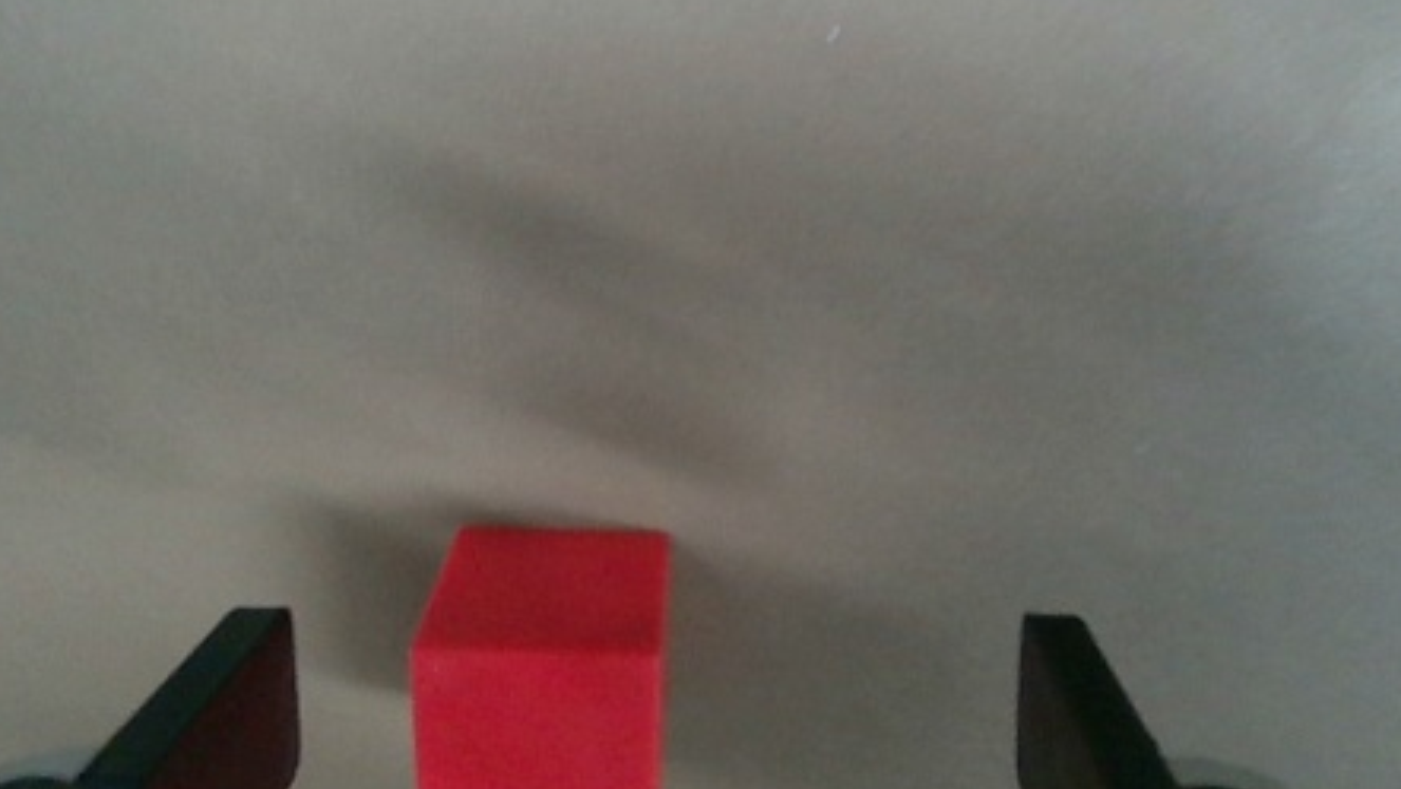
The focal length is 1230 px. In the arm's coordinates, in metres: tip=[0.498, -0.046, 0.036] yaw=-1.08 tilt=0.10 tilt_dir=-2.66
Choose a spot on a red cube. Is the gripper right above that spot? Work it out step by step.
Red cube: pixel (540, 695)
Going straight down, the gripper lands at: (658, 693)
Error right in the picture ~ -0.016 m
Error up in the picture ~ 0.000 m
Picture right, in the arm's axes = (cos(yaw), sin(yaw)) = (cos(-1.08), sin(-1.08)) = (0.471, -0.882)
Picture up, in the arm's axes = (-sin(yaw), cos(yaw)) = (0.882, 0.471)
Move = error right * picture right + error up * picture up = -0.016 * (0.471, -0.882) + 0.000 * (0.882, 0.471) = (-0.008, 0.014) m
New position = tip + move = (0.498, -0.046) + (-0.008, 0.014) = (0.490, -0.032) m
Distance to move = sqrt((-0.008)**2 + 0.014**2) = 0.016 m
Lined up (within 0.02 m)? 0.016 < 0.02, so yes
